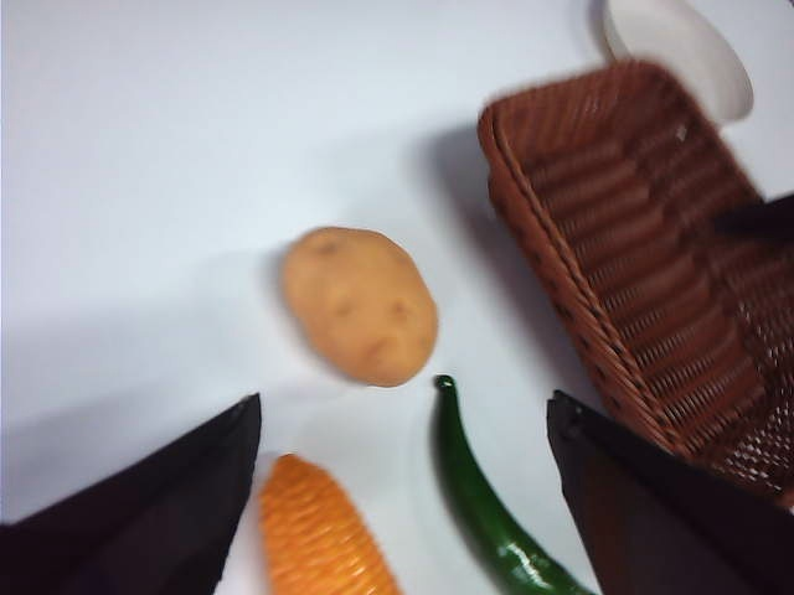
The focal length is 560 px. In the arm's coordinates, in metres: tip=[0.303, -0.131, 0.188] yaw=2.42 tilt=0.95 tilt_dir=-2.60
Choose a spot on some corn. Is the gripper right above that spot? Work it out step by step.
Corn: at (323, 532)
Spot straight below the gripper: (292, 504)
Gap right in the picture ≈ 0.012 m
Gap up in the picture ≈ -0.011 m
Picture right, in the arm's axes = (cos(yaw), sin(yaw)) = (cos(2.42), sin(2.42)) = (-0.751, 0.661)
Picture up, in the arm's axes = (-sin(yaw), cos(yaw)) = (-0.661, -0.751)
Move = gap right × picture right + gap up × picture up = 0.012 × (-0.751, 0.661) + (-0.011) × (-0.661, -0.751) = (-0.002, 0.016) m
New position = tip + move = (0.303, -0.131) + (-0.002, 0.016) = (0.301, -0.115) m
Distance to move = √((-0.002)² + 0.016²) = 0.016 m
Lined up (within 0.02 m)? 0.016 < 0.02, so yes
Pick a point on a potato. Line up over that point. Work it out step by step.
Potato: at (360, 304)
Spot straight below the gripper: (292, 504)
Gap right in the picture ≈ 0.019 m
Gap up in the picture ≈ 0.086 m
Picture right, in the arm's axes = (cos(yaw), sin(yaw)) = (cos(2.42), sin(2.42)) = (-0.751, 0.661)
Picture up, in the arm's axes = (-sin(yaw), cos(yaw)) = (-0.661, -0.751)
Move = gap right × picture right + gap up × picture up = 0.019 × (-0.751, 0.661) + 0.086 × (-0.661, -0.751) = (-0.071, -0.052) m
New position = tip + move = (0.303, -0.131) + (-0.071, -0.052) = (0.232, -0.183) m
Distance to move = √((-0.071)² + (-0.052)²) = 0.088 m
Lined up before moving (within 0.02 m)? 0.088 ≥ 0.02, so no
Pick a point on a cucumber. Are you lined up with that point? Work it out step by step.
Cucumber: at (484, 508)
Spot straight below the gripper: (292, 504)
Gap right in the picture ≈ 0.103 m
Gap up in the picture ≈ 0.008 m
Picture right, in the arm's axes = (cos(yaw), sin(yaw)) = (cos(2.42), sin(2.42)) = (-0.751, 0.661)
Picture up, in the arm's axes = (-sin(yaw), cos(yaw)) = (-0.661, -0.751)
Move = gap right × picture right + gap up × picture up = 0.103 × (-0.751, 0.661) + 0.008 × (-0.661, -0.751) = (-0.083, 0.062) m
New position = tip + move = (0.303, -0.131) + (-0.083, 0.062) = (0.220, -0.069) m
Distance to move = √((-0.083)² + 0.062²) = 0.104 m
Lined up (within 0.02 m)? 0.104 ≥ 0.02, so no
